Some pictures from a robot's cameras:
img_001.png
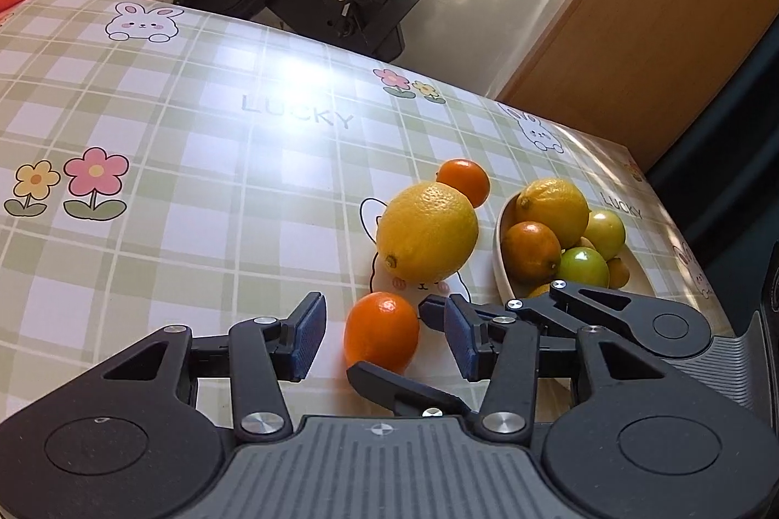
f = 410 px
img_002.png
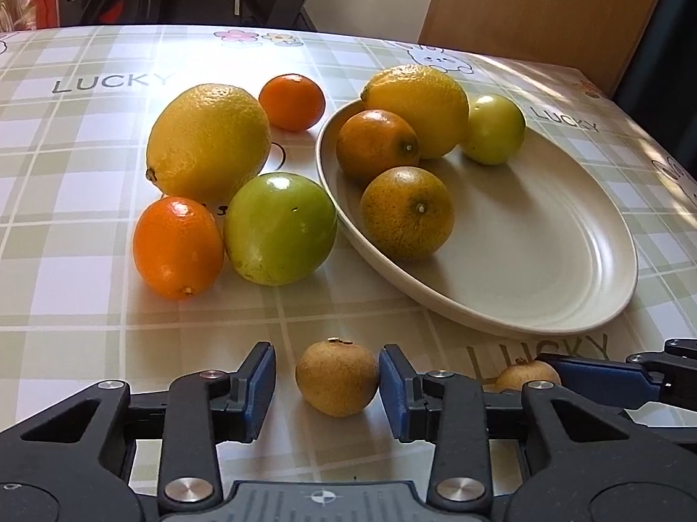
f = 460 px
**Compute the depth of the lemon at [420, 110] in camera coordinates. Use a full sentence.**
The lemon at [420, 110] lies at roughly 9.4 inches from the camera.

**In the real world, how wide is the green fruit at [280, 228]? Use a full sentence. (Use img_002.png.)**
The breadth of the green fruit at [280, 228] is about 1.7 inches.

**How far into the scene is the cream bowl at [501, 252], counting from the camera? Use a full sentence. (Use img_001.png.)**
Along the camera's viewing axis, the cream bowl at [501, 252] is 10.4 inches out.

